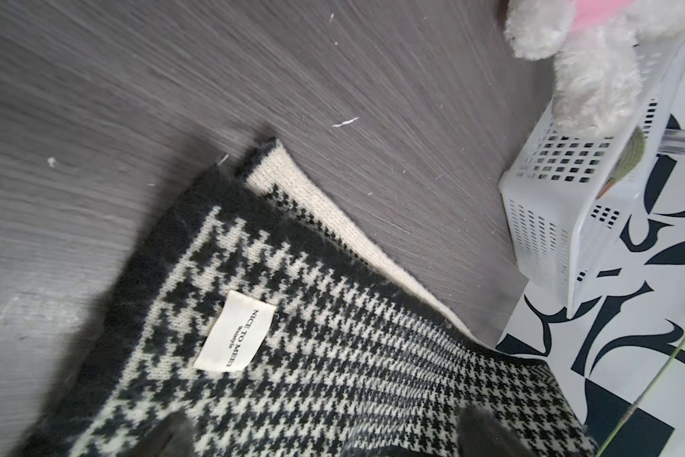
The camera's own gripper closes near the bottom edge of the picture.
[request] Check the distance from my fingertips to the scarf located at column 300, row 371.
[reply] about 16.0 centimetres
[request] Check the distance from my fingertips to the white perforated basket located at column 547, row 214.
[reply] about 38.2 centimetres
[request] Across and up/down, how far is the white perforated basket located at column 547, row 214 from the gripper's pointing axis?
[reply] right by 26.0 centimetres and down by 3.8 centimetres
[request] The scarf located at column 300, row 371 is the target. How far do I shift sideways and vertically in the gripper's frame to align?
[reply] left by 1.4 centimetres and down by 10.3 centimetres
